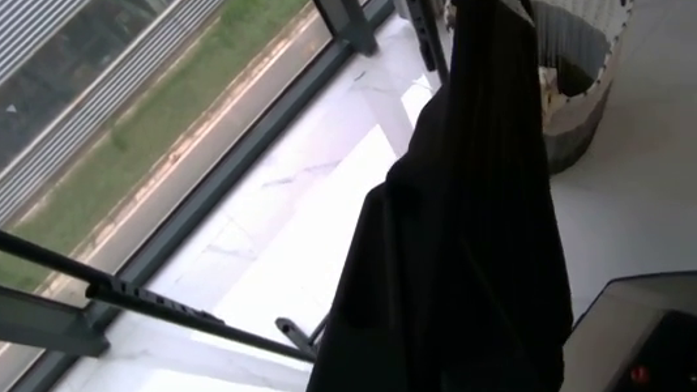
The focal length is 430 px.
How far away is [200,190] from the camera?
1.060m

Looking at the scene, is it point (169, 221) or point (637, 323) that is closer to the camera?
point (637, 323)

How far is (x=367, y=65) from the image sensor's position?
1102 mm

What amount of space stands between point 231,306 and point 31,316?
0.370m

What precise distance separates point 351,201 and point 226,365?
44.1 cm

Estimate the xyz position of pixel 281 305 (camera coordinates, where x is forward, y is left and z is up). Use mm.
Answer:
(919, 143, -235)

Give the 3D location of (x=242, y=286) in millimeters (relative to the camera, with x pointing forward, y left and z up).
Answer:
(957, 236, -203)

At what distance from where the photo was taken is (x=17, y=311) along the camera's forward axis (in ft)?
2.696

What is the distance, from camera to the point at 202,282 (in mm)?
984

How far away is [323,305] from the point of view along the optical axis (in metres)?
0.905

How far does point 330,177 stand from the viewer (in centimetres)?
101.4

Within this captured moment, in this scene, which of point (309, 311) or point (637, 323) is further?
point (309, 311)

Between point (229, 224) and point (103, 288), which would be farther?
point (229, 224)

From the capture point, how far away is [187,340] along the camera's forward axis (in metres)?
0.933

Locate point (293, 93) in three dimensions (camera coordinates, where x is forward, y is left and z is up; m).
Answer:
(1.116, 0.141, 0.264)

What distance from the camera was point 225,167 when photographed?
106.7cm

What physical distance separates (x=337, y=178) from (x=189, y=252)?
15.46 inches

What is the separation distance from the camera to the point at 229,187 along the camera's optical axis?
1.066 meters

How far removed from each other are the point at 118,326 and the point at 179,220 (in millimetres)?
271

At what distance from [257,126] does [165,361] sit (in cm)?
58.7

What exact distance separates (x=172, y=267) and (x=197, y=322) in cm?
48.5
